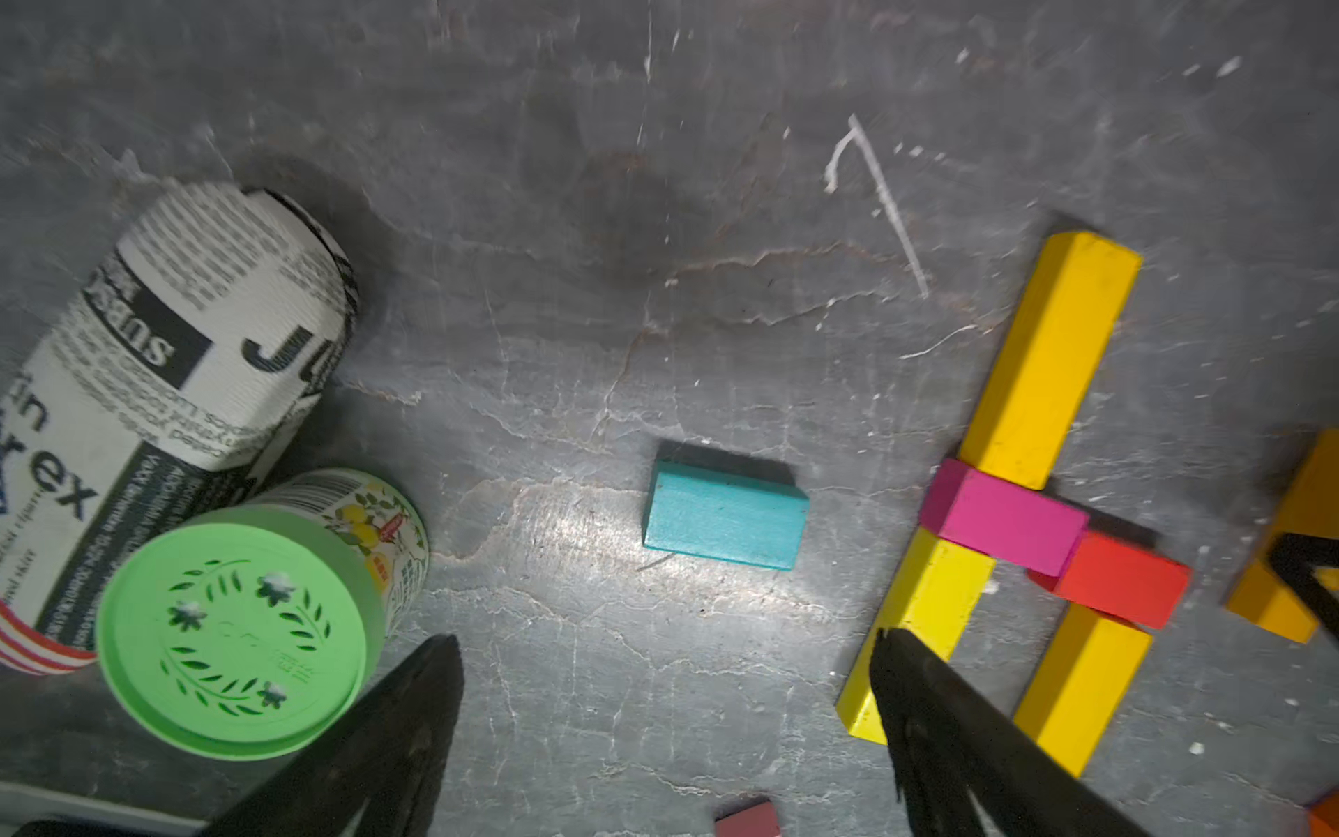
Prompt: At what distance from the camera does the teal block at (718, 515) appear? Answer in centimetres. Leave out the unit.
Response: 17.6

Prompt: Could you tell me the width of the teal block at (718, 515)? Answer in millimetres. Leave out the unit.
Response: 30

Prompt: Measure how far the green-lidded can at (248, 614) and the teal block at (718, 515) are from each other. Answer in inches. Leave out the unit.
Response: 5.7

